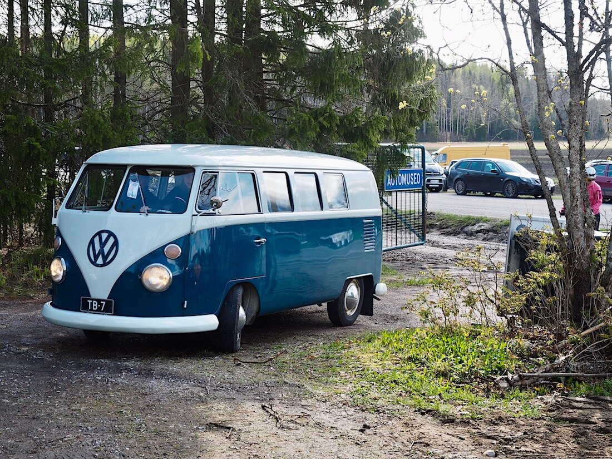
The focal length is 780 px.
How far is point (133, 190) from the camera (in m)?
7.56
